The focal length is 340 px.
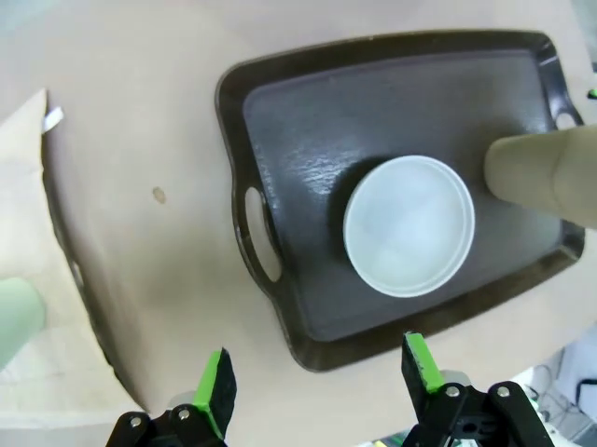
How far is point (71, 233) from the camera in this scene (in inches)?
10.47

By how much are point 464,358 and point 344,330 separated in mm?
175

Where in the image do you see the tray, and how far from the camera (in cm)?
[308,122], 29.6 cm

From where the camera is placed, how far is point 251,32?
26.8 centimetres

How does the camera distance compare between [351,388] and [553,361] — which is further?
[553,361]

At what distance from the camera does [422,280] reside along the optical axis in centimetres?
30.9

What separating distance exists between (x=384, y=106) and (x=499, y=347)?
0.34m

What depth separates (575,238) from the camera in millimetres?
343

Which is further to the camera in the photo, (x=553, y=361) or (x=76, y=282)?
(x=553, y=361)

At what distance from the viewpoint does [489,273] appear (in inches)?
13.70

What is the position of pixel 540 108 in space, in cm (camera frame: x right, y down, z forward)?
(31.8, -15.7, 33.3)

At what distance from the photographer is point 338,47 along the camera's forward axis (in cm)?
26.6

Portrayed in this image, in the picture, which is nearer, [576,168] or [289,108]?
[576,168]

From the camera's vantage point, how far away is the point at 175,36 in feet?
0.83

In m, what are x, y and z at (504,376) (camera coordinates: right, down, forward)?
(0.300, 0.208, 0.384)

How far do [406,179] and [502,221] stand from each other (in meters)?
0.15

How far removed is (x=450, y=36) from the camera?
291 millimetres

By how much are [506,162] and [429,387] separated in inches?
10.52
